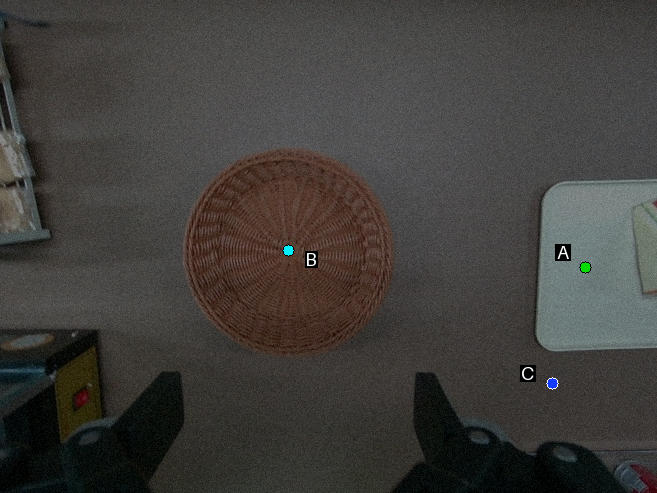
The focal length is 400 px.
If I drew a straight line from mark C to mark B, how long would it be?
approximately 48.0 cm
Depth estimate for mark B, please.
approximately 59.9 cm
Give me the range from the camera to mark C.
approximately 64.5 cm
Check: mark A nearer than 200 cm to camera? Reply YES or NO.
YES
